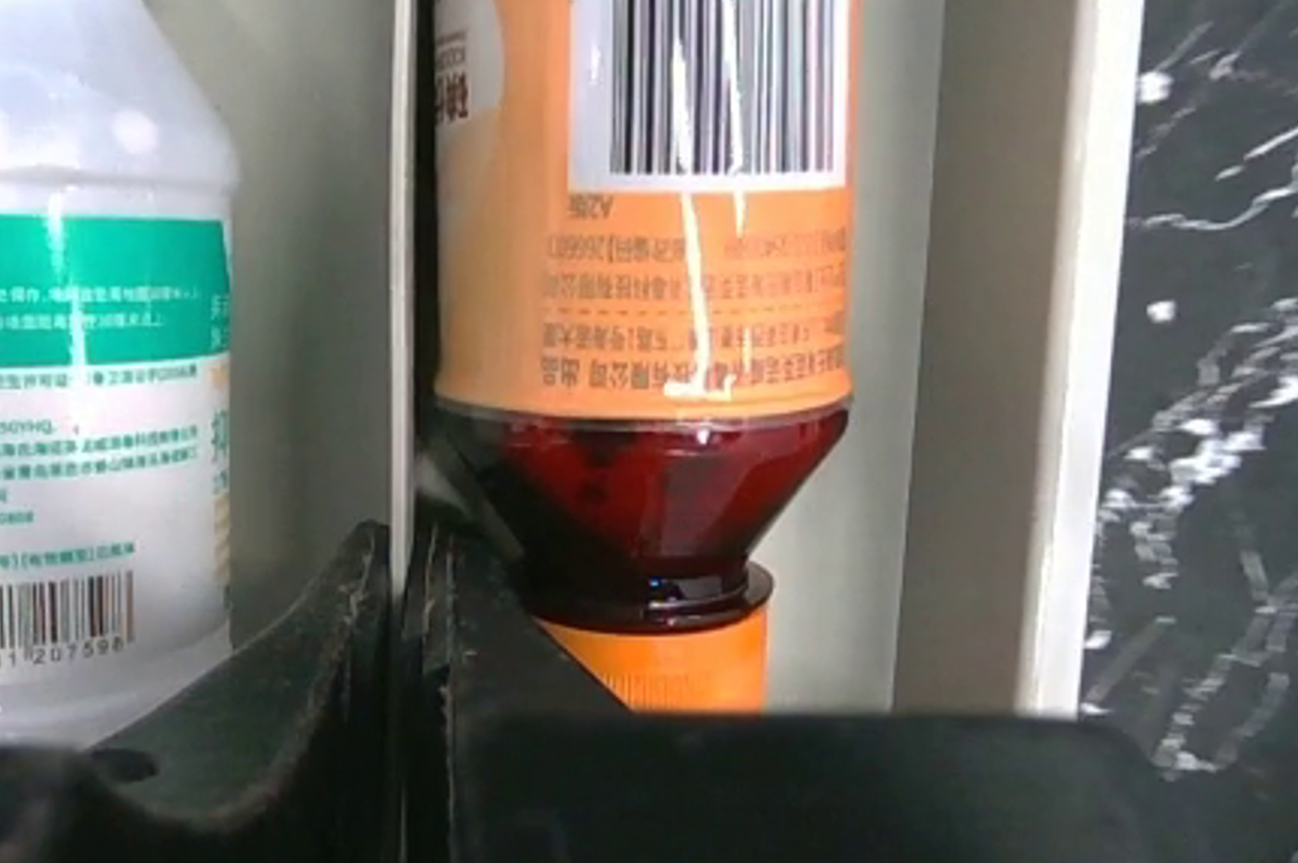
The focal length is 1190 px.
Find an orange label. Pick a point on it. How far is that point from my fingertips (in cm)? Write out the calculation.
Where the fingertips would meet: pixel (408, 540), depth ≈ 14.9 cm
Orange label: pixel (641, 40), depth ≈ 10.5 cm
Ahead = object depth - fingertip depth = 10.5 - 14.9 = -4.4 cm
Right of the fingertips ≈ 2.3 cm
Down from the fingertips ≈ -4.9 cm
Total distance = √(ahead² + right² + down²) = √((-4.4)² + 2.3² + (-4.9)²) = 7.0 cm
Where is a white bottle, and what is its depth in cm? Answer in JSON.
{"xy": [4, 155], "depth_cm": 10.8}
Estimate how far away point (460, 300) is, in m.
0.120
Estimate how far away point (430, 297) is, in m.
0.136
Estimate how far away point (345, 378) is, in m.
0.156
